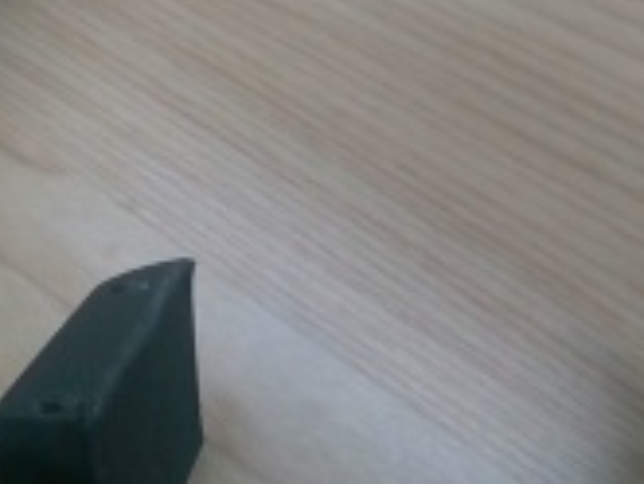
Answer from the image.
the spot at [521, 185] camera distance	5.0in
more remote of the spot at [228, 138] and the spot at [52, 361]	the spot at [228, 138]
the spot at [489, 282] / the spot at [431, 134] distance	1.1in
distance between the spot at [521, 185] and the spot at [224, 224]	1.8in
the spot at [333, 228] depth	4.9in
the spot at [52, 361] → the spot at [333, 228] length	2.4in
